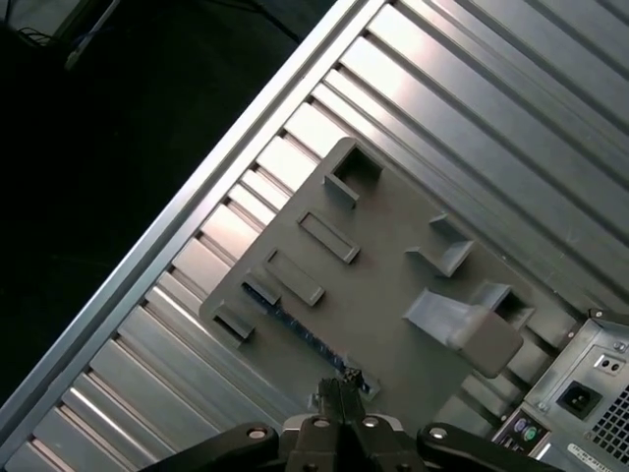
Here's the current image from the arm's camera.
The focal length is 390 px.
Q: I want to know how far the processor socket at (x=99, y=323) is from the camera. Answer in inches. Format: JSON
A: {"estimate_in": null}
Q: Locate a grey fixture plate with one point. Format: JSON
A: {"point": [393, 296]}
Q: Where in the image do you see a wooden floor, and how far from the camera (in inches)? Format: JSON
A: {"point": null, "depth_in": null}
